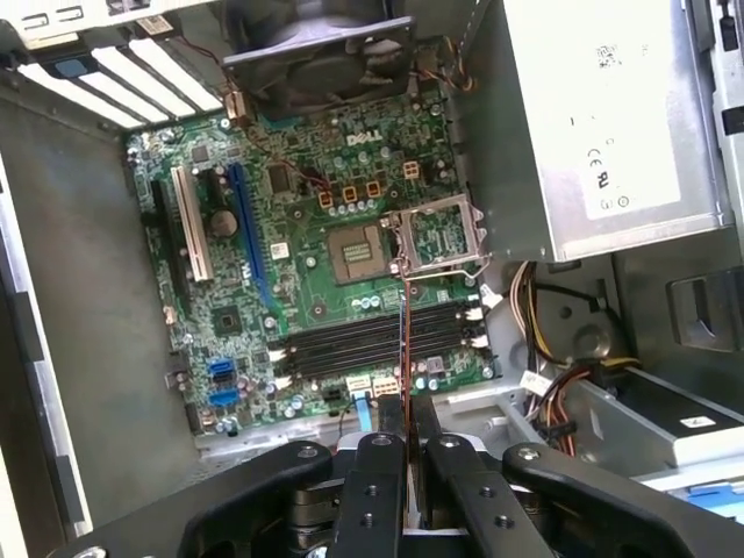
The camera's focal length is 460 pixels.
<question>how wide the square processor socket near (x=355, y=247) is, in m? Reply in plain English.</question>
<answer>From the image, the width of the square processor socket near (x=355, y=247) is estimated at 0.041 m.</answer>
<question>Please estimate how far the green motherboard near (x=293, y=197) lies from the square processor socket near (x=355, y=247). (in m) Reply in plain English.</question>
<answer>As the crow flies, the green motherboard near (x=293, y=197) to the square processor socket near (x=355, y=247) is 0.060 m.</answer>
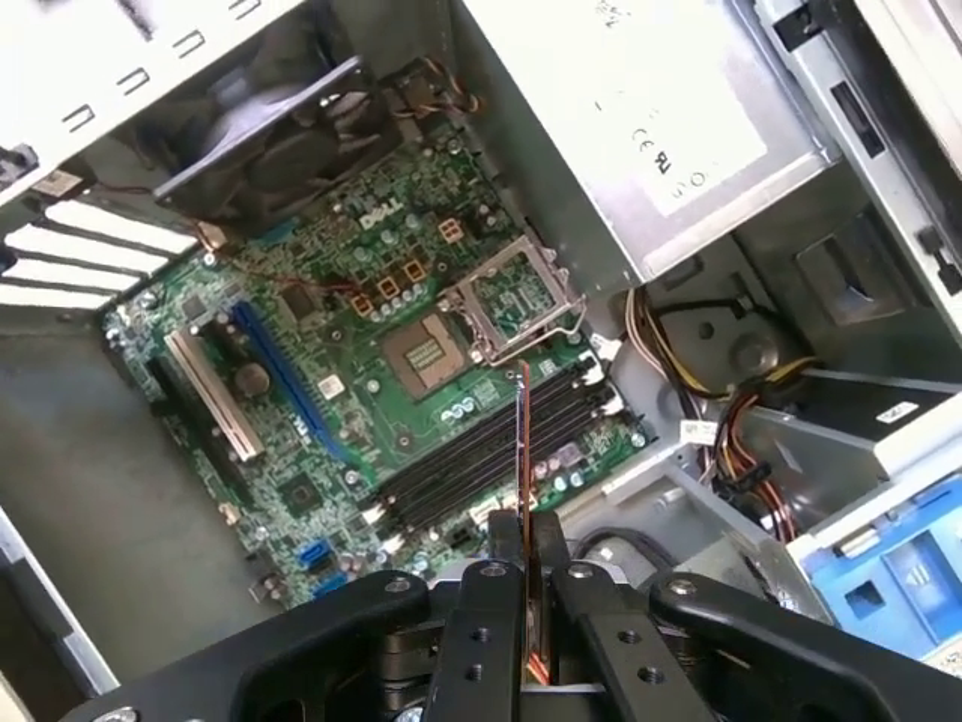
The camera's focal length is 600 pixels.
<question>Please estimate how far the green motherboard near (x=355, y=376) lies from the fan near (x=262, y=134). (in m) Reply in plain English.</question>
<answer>As the crow flies, the green motherboard near (x=355, y=376) to the fan near (x=262, y=134) is 0.167 m.</answer>
